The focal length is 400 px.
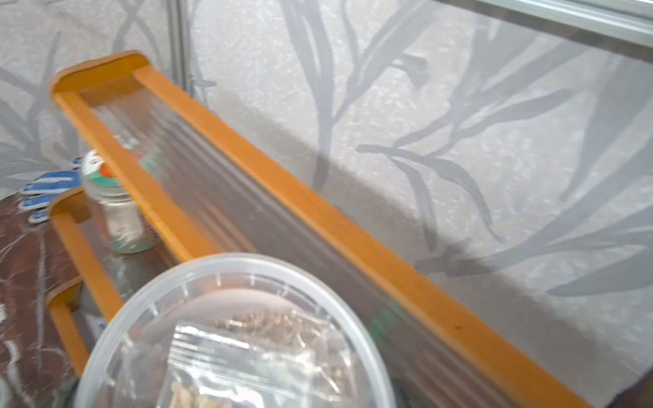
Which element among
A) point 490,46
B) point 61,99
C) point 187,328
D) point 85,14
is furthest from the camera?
point 85,14

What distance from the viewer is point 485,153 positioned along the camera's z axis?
52.3 centimetres

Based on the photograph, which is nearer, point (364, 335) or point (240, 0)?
point (364, 335)

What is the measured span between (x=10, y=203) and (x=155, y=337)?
71.2cm

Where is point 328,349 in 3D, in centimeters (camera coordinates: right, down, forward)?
(-0.1, 3.0, 9.7)

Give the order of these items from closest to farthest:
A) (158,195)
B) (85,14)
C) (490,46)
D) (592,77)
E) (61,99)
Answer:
(158,195)
(61,99)
(592,77)
(490,46)
(85,14)

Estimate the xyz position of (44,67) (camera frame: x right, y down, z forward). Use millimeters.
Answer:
(-502, -227, 607)

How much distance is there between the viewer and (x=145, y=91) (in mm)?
367

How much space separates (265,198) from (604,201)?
359 millimetres

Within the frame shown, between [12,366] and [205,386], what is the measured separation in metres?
0.515

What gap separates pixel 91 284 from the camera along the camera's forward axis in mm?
357

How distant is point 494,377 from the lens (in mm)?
227

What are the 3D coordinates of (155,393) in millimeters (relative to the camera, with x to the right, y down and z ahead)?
(-39, 40, 89)

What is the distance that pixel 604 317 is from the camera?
1.733 feet

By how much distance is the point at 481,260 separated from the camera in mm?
589

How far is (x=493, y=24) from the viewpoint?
45.4 centimetres

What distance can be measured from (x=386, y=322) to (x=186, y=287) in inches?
6.32

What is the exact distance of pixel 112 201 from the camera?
1.135 ft

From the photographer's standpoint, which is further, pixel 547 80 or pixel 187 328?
pixel 547 80

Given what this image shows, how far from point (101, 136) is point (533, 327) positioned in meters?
0.551

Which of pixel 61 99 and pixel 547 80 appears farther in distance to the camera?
pixel 547 80

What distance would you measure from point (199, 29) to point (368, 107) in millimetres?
400

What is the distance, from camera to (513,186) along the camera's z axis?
1.714ft
